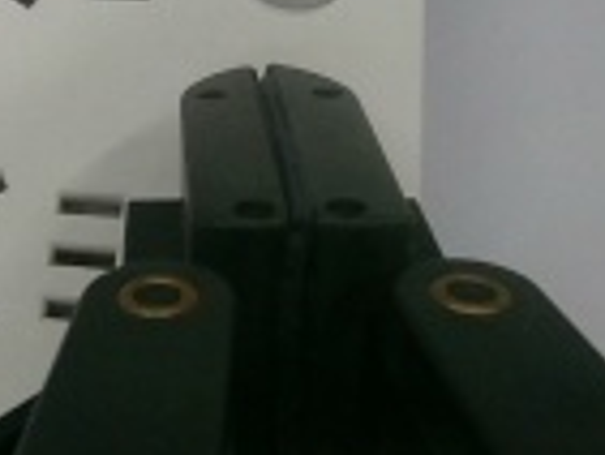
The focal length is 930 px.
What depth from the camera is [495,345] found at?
0.071 metres

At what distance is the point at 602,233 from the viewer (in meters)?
0.148

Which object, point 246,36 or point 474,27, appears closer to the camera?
point 246,36

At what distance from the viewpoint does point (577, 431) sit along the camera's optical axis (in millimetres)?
63

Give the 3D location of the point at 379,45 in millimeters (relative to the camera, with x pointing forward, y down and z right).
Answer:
(122, -24, 10)

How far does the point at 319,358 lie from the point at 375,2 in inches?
2.31

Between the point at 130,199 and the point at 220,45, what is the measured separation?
2.6cm

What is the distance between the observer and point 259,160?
90 mm

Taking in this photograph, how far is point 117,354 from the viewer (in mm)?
67

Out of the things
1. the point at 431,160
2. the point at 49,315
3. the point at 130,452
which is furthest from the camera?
the point at 431,160

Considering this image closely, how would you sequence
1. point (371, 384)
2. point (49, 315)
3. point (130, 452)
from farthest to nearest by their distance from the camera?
point (49, 315) → point (371, 384) → point (130, 452)

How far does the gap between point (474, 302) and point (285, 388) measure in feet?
0.062

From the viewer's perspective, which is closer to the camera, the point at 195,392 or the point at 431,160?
the point at 195,392

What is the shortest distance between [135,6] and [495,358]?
7.5 cm

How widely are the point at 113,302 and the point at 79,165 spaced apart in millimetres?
46

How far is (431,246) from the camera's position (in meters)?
0.091

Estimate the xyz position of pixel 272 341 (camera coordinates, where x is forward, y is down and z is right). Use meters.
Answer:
(0.083, 0.010, -0.003)

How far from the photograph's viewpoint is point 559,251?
14.6cm

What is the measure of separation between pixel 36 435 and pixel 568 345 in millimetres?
39

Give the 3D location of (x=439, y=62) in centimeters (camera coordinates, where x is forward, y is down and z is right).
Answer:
(15.5, -2.7, 2.2)

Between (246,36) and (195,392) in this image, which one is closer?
(195,392)

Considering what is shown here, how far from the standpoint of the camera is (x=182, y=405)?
0.207 ft

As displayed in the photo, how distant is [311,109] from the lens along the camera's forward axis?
0.099m
